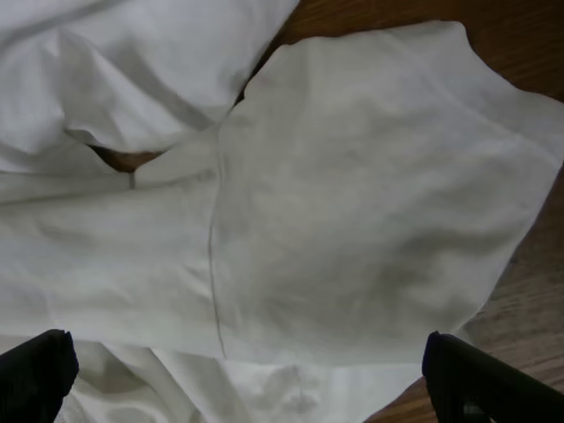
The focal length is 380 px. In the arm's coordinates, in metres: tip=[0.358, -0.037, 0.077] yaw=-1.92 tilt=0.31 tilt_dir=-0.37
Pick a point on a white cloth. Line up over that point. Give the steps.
White cloth: pixel (250, 282)
Going straight down, the gripper lands at: (248, 261)
Gap right in the image ~ 0.001 m
Gap up in the image ~ -0.010 m
Image right, in the arm's axes = (cos(yaw), sin(yaw)) = (cos(-1.92), sin(-1.92)) = (-0.342, -0.940)
Image up, in the arm's axes = (-sin(yaw), cos(yaw)) = (0.940, -0.342)
Move = gap right * image right + gap up * image up = 0.001 * (-0.342, -0.940) + (-0.010) * (0.940, -0.342) = (-0.010, 0.002) m
New position = tip + move = (0.358, -0.037) + (-0.010, 0.002) = (0.348, -0.035) m
Length of the move = sqrt((-0.010)**2 + 0.002**2) = 0.010 m
Lined up to begin with (within 0.02 m)? 0.010 < 0.02, so yes
